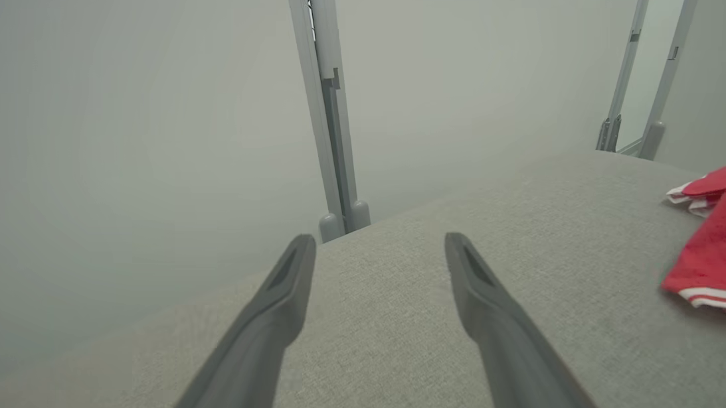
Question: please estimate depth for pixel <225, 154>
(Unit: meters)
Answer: 0.519 meters or so.

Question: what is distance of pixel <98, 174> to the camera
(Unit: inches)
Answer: It's about 17.5 inches away.

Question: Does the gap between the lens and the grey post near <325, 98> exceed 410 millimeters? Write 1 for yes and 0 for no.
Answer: 1

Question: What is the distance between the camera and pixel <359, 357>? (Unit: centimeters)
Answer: Its depth is about 21.2 centimeters.

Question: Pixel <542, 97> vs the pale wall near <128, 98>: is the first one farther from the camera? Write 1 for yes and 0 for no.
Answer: 1

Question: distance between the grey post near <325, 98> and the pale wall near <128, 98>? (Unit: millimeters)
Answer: Looks like 282 millimeters.

